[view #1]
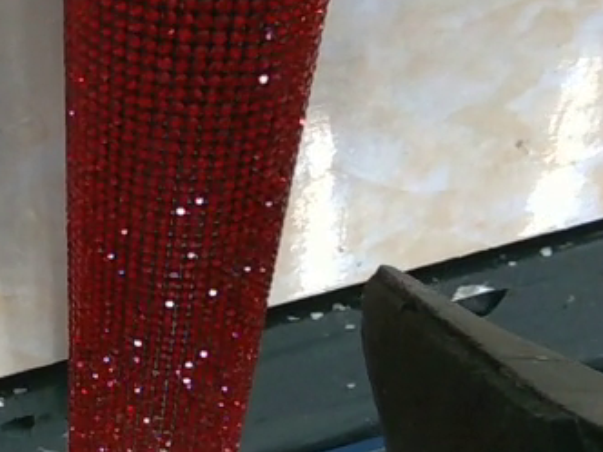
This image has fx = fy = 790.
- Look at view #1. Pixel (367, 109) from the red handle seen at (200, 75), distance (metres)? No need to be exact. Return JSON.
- {"estimate_m": 0.07}
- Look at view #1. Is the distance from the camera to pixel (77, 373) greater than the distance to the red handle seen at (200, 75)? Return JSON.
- {"estimate": true}
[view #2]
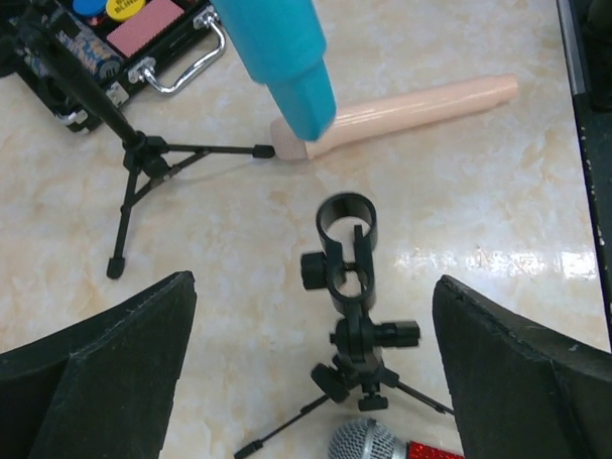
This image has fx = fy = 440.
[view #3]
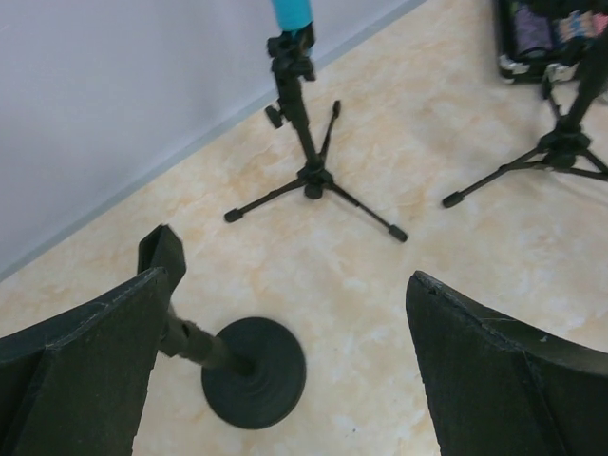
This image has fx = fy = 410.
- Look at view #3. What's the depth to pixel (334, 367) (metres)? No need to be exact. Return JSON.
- {"estimate_m": 0.41}
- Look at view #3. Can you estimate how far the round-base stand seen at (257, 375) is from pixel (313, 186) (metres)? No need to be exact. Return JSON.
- {"estimate_m": 0.21}
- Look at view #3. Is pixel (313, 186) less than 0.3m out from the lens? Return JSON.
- {"estimate": false}
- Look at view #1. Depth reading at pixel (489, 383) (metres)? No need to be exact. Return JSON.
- {"estimate_m": 0.10}
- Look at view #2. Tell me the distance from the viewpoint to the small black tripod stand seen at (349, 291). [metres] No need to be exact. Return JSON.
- {"estimate_m": 0.20}
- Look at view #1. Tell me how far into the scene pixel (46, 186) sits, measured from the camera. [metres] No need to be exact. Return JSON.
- {"estimate_m": 0.15}
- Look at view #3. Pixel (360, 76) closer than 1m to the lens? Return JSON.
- {"estimate": true}
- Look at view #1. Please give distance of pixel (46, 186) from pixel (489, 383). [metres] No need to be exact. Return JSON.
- {"estimate_m": 0.09}
